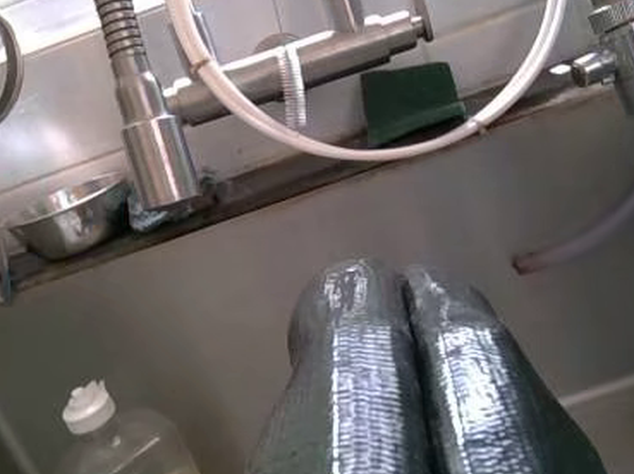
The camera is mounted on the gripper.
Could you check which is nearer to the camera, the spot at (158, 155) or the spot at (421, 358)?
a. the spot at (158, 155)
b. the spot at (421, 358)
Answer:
b
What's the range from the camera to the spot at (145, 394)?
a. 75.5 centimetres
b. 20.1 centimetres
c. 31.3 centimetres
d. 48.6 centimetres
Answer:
d
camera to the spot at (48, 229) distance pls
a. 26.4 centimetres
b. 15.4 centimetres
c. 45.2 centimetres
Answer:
c
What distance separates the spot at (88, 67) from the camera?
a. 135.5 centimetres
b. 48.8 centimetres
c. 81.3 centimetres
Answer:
b
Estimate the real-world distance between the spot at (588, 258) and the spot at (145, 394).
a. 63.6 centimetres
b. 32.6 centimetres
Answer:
b
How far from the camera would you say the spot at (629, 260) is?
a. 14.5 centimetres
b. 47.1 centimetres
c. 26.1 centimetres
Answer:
b
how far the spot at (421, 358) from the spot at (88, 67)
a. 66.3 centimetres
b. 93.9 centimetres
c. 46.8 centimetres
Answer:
c
